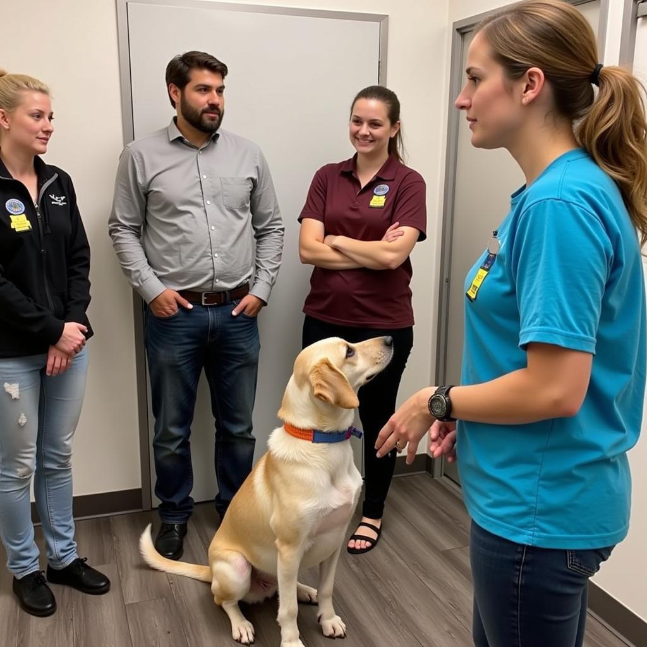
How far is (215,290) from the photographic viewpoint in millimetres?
2715

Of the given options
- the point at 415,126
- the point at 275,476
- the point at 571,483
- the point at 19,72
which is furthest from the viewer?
the point at 415,126

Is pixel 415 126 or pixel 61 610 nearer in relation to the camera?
pixel 61 610

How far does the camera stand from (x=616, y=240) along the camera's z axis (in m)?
0.95

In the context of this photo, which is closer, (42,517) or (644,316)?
(644,316)

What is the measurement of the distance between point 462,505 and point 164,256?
1.92m

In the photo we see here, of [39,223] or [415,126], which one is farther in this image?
[415,126]

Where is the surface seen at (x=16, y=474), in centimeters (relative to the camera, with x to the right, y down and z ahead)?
(-109, 54, 227)

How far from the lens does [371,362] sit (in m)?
2.10

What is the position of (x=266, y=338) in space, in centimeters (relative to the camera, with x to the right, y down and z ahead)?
(-28, 7, 320)

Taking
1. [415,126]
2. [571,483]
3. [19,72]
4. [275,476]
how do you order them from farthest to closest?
1. [415,126]
2. [19,72]
3. [275,476]
4. [571,483]

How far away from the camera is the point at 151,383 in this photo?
2.79 m

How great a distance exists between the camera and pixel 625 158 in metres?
1.01

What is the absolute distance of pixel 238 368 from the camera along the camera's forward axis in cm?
283

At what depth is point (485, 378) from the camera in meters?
1.11

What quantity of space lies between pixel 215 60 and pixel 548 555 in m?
2.29

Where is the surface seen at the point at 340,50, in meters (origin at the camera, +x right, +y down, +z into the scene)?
(0.08, -1.31, 3.05)

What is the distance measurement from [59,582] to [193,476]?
72cm

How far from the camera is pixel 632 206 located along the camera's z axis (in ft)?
3.35

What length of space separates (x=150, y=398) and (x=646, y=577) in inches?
86.6

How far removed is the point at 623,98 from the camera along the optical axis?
1.00m

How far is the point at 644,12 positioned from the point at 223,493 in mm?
2503

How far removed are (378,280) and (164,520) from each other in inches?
56.2
